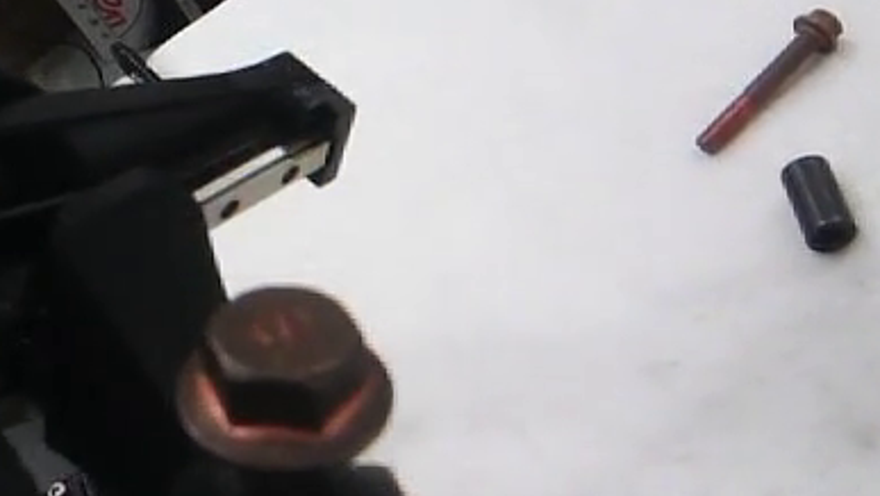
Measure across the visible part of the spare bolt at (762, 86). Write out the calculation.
Actual size ≈ 7.5 cm
Endpoints: (699, 149), (833, 16)
Size in the image = sqrt((833 - 699)^2 + (149 - 16)^2) = 189 px
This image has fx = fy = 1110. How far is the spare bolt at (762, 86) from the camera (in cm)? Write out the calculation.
Distance from the camera = focal length * actual size / size in the image = 1110 * 7.5 / 189 = 44.0 cm
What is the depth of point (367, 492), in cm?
10.8
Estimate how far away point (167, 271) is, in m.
0.150
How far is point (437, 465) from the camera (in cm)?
43.2
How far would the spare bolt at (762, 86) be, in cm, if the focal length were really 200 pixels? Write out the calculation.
Distance from the camera = focal length * actual size / size in the image = 200 * 7.5 / 189 = 7.9 cm
